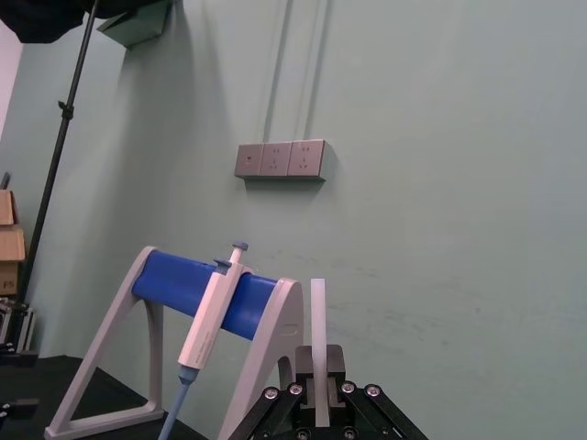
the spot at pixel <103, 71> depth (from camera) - 154 centimetres
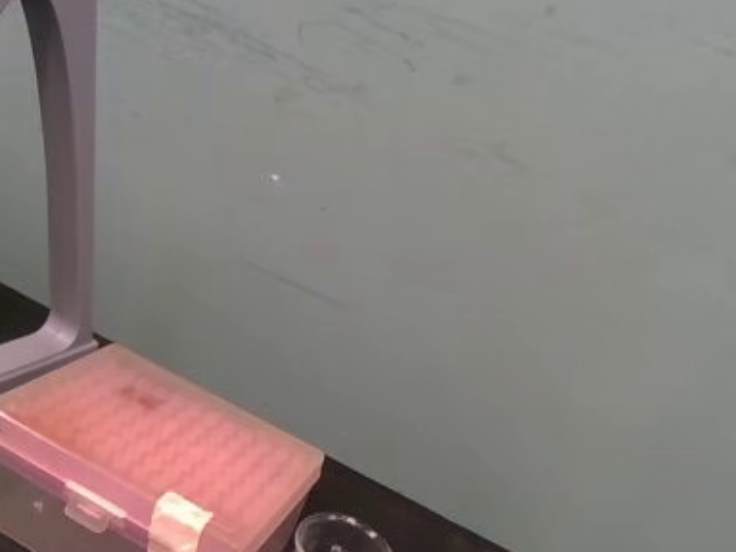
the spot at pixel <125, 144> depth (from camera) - 73 centimetres
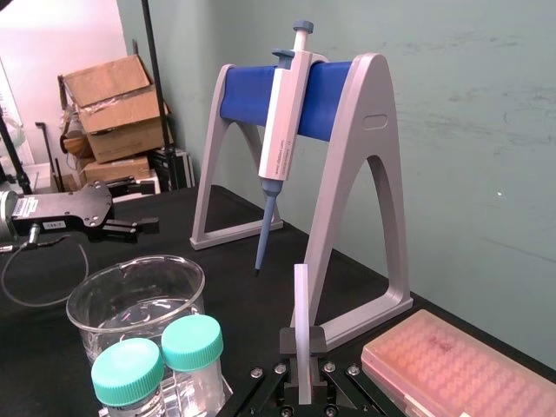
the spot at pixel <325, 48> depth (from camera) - 81 centimetres
